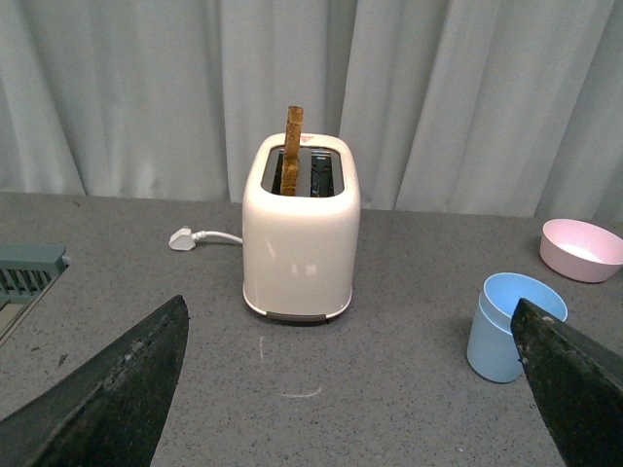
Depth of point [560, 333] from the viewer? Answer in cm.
Approximately 8.3 cm.

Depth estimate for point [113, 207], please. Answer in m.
Somewhere near 0.691 m.

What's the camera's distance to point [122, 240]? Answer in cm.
Somewhere near 60.2 cm.

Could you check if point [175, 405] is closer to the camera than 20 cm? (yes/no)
No

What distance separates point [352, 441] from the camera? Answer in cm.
About 35.4 cm from the camera.

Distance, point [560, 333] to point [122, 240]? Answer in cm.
62.5 cm or so.

